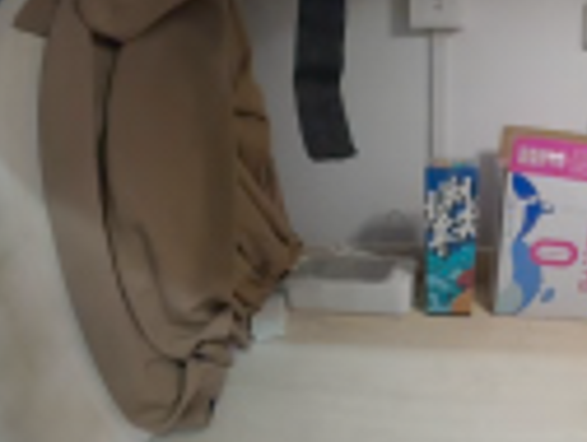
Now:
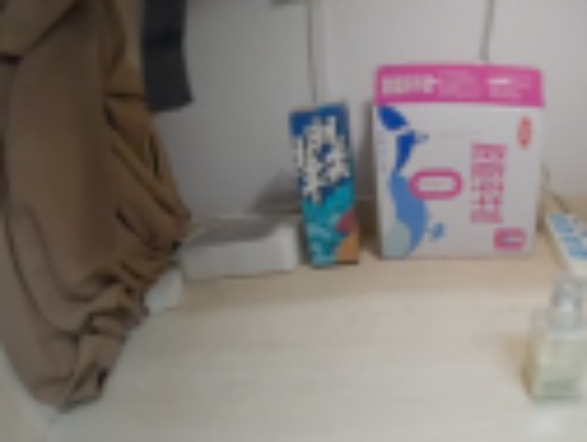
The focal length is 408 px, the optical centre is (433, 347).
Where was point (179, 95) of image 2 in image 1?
[343, 145]
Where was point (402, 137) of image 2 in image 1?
[531, 206]
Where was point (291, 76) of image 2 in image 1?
[408, 115]
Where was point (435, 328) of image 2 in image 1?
[549, 392]
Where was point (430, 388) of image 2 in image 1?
out of view
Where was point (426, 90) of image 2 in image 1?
[558, 165]
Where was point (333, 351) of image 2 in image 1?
[460, 407]
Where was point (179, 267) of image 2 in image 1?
[284, 295]
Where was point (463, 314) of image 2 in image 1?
[572, 380]
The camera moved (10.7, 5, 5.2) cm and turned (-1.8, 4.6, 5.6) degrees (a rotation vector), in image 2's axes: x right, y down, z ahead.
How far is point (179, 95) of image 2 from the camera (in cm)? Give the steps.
Match in image 1: (343, 145)
Lens distortion: too large to triangulate
Depth by eye ≈ 26.0 cm
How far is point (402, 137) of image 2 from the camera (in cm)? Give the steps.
Match in image 1: (531, 206)
Lens distortion: too large to triangulate
Depth by eye ≈ 46.5 cm
